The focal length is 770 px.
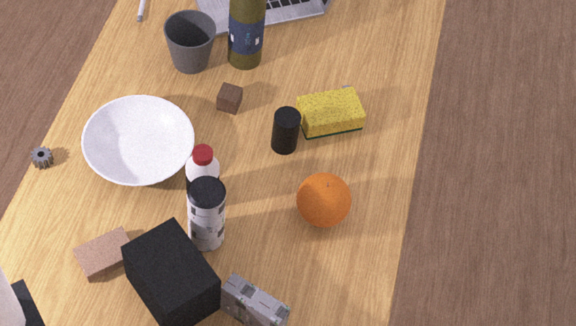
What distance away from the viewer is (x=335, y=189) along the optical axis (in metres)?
1.13

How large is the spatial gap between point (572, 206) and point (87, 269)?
5.387 feet

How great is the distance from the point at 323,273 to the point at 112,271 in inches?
12.07

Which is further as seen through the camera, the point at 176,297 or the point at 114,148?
the point at 114,148

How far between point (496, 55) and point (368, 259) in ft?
5.36

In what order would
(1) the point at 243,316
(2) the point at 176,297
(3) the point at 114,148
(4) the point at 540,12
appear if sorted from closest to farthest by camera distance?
(2) the point at 176,297
(1) the point at 243,316
(3) the point at 114,148
(4) the point at 540,12

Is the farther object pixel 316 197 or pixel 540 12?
pixel 540 12

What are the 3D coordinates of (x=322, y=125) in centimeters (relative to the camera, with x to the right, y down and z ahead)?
(5.5, -6.0, 124.4)

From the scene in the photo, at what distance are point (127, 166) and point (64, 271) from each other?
0.639ft

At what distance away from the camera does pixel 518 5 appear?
2737 mm

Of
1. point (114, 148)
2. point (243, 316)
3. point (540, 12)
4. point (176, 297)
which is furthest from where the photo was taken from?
point (540, 12)

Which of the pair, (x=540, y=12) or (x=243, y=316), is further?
(x=540, y=12)

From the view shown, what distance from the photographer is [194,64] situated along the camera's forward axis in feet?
4.25

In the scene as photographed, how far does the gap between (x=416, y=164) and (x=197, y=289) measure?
449 mm

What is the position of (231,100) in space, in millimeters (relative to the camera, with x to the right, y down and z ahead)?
(-91, -101, 1256)

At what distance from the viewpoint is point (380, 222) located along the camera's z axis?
1.19 meters

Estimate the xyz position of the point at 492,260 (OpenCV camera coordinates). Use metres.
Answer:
(0.571, 0.273, 2.153)

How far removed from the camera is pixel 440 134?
7.817 feet

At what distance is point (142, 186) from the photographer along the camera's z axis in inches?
46.86

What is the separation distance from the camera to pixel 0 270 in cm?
70.2

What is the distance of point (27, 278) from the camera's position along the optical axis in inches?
42.90

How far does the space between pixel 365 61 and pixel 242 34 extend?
0.794 ft

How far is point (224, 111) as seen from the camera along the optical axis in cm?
128.4
